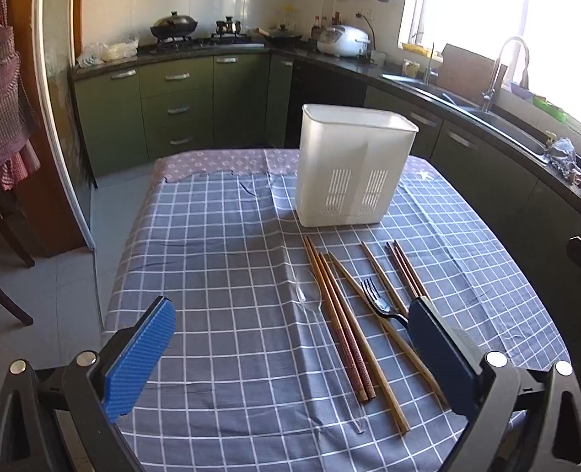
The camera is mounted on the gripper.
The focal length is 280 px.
Depth to the holder at (350, 166), please. Use a full sentence.
Answer: From where the picture was taken, the holder at (350, 166) is about 33.1 cm away.
Assess if the spot at pixel (379, 18) is at a larger distance from the camera than the black fork at (378, 302). Yes or no?
Answer: Yes.
dist the chopsticks at (341, 324) to the black fork at (378, 302)? Use a full sentence.
Answer: Going straight from the chopsticks at (341, 324) to the black fork at (378, 302) covers 5.6 cm.
Tell me the distance between the camera and the chopsticks at (341, 324). Use a full sentence.
Answer: From the lens, the chopsticks at (341, 324) are about 28.5 cm away.
How far off is the spot at pixel (308, 93) from whoever took this picture? Use a full sentence.
Answer: In this image, the depth of the spot at pixel (308, 93) is roughly 142.7 cm.
what depth is the spot at pixel (182, 220) at
Use a full sentence.
Answer: From where the picture was taken, the spot at pixel (182, 220) is about 38.1 cm away.
